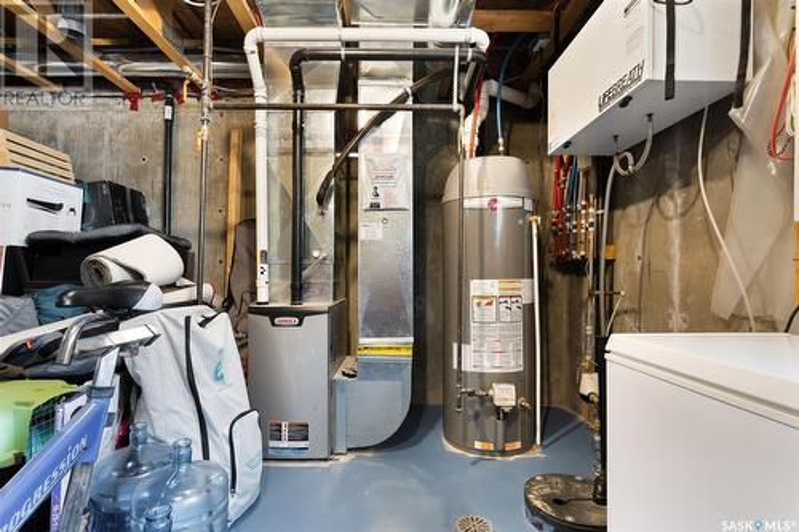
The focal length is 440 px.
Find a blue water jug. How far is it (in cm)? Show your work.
Position in the image: (125, 480)
Opposite edges: (93, 531), (151, 438)
Span in pixels = √((151 - 93)² + (531 - 438)²) = 110 px
Physical span ≈ 37.4 cm
Depth = focal length · physical span / span in pixels = 440 · 37.4 / 110 = 149.6 cm
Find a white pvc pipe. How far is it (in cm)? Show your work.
Position in the image: (264, 98)
Opposite edges: (258, 299), (376, 27)
Span in pixels = √((376 - 258)² + (299 - 27)²) = 296 px
Physical span ≈ 146.7 cm
Depth = focal length · physical span / span in pixels = 440 · 146.7 / 296 = 218.1 cm
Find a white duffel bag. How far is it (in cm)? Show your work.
Position in the image: (200, 395)
Opposite edges: (160, 310), (251, 504)
Span in pixels = √((251 - 160)² + (504 - 310)²) = 214 px
Physical span ≈ 80.8 cm
Depth = focal length · physical span / span in pixels = 440 · 80.8 / 214 = 166.1 cm
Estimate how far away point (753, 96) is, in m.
1.408
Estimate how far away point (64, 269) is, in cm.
212.7
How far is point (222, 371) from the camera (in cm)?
175.6
